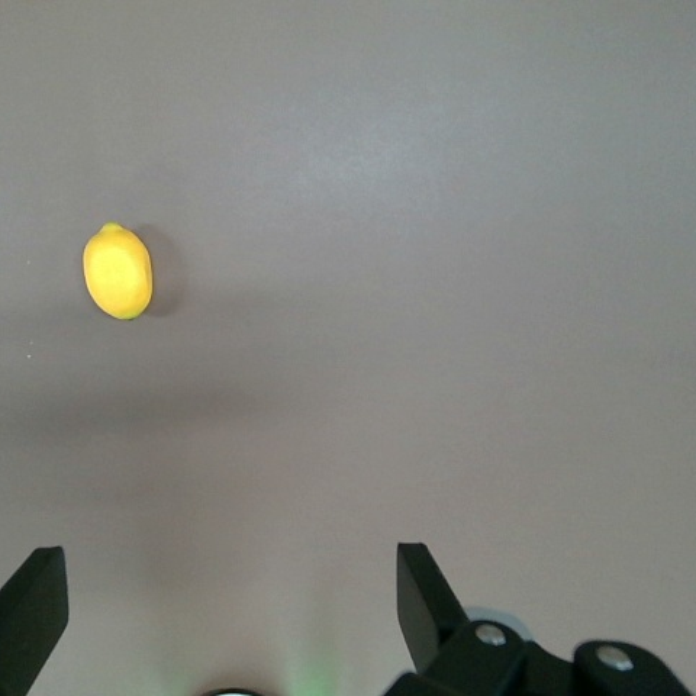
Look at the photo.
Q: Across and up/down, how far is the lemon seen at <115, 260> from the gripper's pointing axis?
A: Left by 4.9 in, up by 4.0 in.
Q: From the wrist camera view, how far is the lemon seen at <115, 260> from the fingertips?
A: 15.4 in.
